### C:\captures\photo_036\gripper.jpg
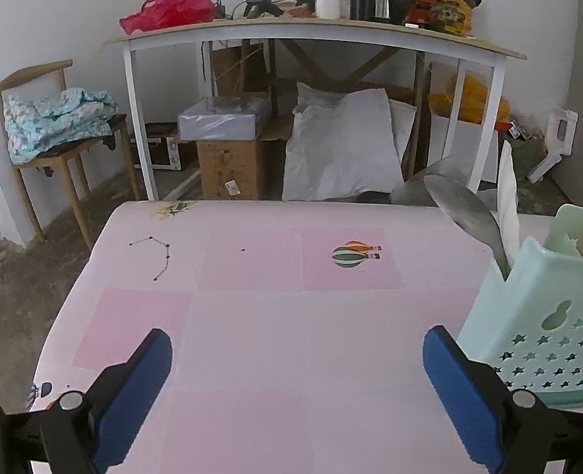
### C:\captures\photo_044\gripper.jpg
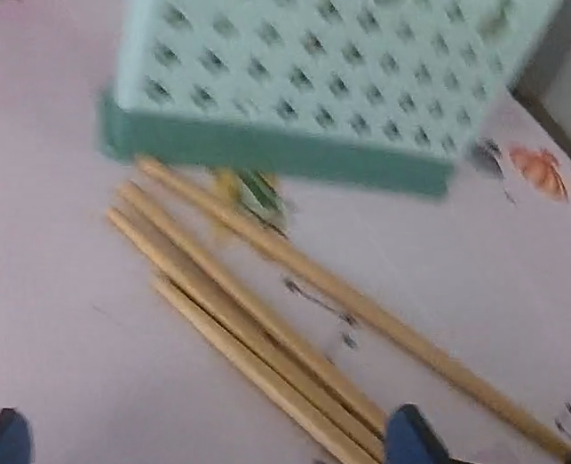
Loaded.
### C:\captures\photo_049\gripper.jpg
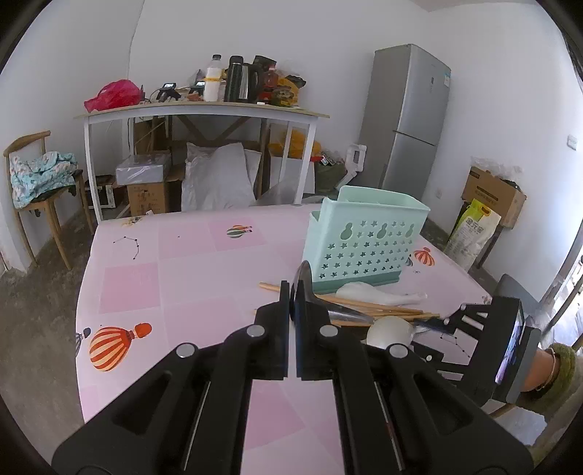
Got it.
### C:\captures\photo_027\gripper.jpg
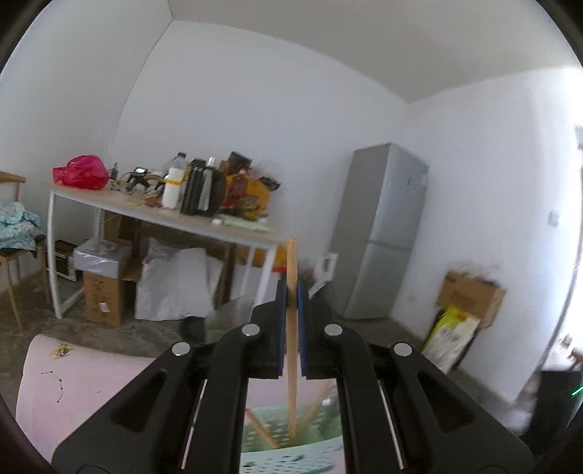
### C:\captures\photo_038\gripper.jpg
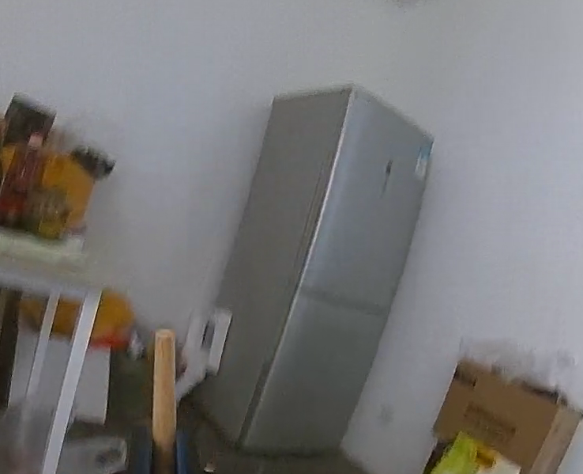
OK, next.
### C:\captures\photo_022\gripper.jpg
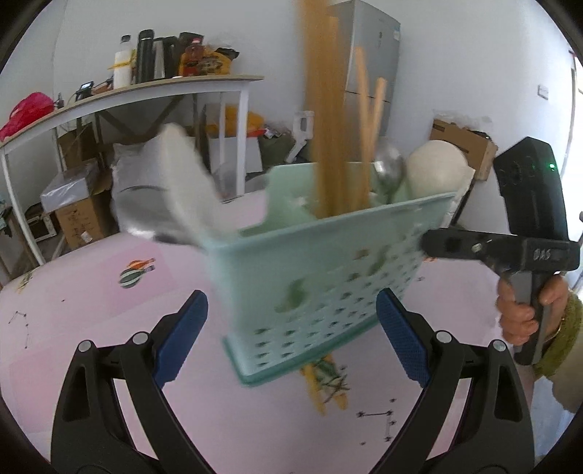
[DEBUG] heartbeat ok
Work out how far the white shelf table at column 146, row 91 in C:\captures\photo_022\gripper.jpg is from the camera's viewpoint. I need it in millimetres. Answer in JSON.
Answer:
{"estimate_mm": 479}
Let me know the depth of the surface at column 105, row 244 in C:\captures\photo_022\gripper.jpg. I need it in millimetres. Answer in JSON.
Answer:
{"estimate_mm": 241}
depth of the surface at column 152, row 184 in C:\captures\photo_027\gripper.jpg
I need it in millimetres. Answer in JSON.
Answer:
{"estimate_mm": 1254}
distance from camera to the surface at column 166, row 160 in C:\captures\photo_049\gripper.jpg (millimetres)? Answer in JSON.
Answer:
{"estimate_mm": 1044}
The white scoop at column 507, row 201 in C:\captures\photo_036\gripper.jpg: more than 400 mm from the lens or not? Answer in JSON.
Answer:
{"estimate": false}
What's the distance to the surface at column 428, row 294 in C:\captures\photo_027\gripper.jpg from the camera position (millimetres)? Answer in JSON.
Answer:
{"estimate_mm": 1784}
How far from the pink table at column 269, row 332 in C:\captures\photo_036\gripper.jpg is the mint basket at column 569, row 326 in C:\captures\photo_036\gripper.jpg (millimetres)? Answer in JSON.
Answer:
{"estimate_mm": 217}
